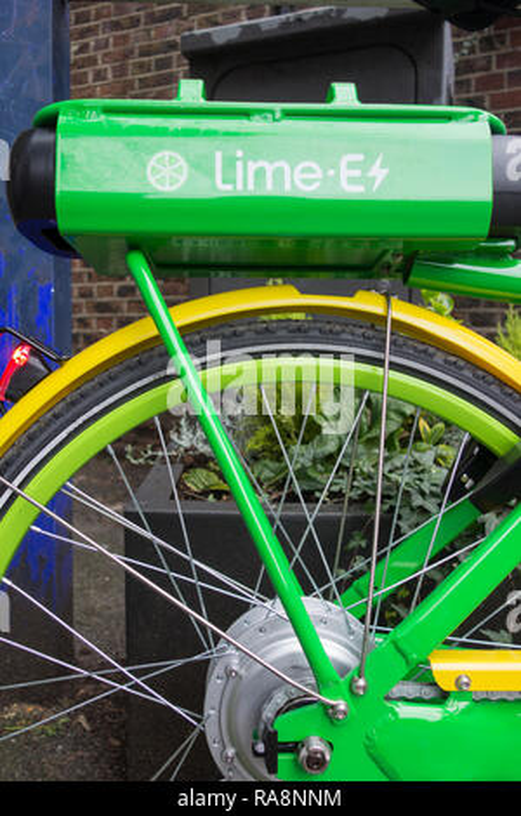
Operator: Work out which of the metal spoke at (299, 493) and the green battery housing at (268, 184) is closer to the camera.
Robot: green battery housing
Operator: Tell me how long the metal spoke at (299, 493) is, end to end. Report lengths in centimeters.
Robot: 22.3
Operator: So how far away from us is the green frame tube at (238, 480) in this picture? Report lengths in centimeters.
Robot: 80.7
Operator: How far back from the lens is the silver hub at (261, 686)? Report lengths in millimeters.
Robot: 853
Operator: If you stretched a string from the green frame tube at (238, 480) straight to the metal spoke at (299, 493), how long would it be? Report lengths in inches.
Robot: 6.8
